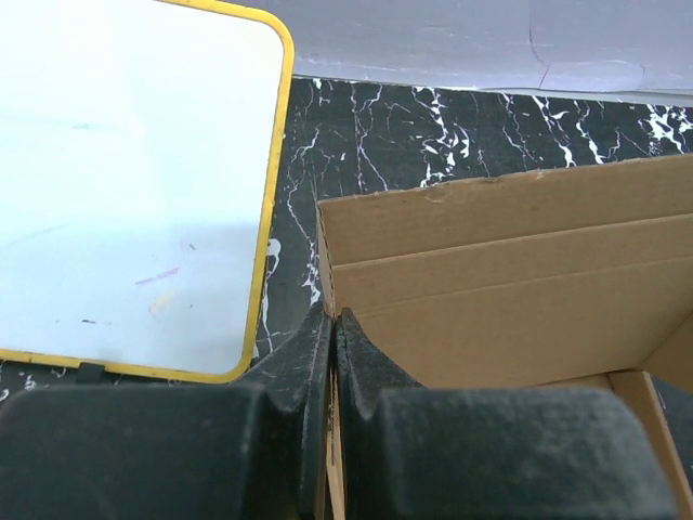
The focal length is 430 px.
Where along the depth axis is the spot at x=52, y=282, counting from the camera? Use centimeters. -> 23.7 cm
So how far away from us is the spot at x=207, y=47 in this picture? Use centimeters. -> 22.4 cm
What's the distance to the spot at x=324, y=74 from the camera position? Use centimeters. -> 40.6 cm
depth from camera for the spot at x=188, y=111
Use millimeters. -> 229 mm
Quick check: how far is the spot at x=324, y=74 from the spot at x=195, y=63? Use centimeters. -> 20.6 cm
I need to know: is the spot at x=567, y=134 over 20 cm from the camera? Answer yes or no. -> yes
